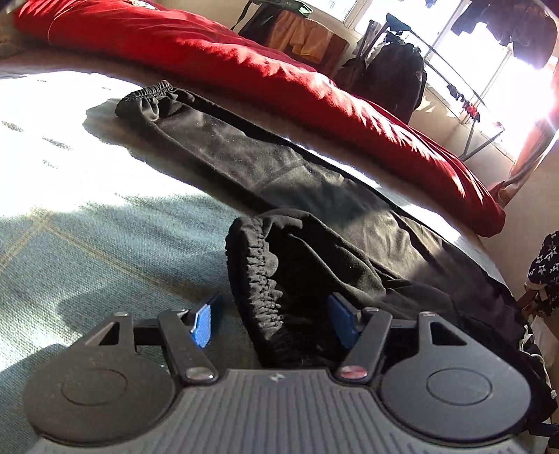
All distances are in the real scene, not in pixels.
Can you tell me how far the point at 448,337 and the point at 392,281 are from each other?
6.75 inches

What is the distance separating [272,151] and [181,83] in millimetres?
247

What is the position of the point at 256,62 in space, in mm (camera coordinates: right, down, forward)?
(-41, -347, 437)

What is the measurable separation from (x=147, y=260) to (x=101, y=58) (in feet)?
1.746

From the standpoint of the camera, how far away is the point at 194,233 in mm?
183

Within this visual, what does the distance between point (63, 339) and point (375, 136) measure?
0.608 metres

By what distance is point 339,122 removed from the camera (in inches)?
19.64

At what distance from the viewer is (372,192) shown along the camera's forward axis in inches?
16.20

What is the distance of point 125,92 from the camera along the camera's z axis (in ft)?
0.979

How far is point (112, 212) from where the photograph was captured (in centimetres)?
15.8

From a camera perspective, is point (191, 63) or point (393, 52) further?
point (393, 52)

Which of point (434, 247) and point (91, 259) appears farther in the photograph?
point (434, 247)

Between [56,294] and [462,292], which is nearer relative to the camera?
[56,294]

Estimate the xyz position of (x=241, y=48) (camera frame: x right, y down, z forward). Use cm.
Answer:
(-7.3, -39.3, 44.1)

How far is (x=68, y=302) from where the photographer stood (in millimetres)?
102

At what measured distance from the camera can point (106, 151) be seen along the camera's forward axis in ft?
0.646

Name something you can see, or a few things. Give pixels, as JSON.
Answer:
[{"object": "star-patterned sleeve", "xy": [545, 269]}]

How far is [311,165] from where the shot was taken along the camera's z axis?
379mm
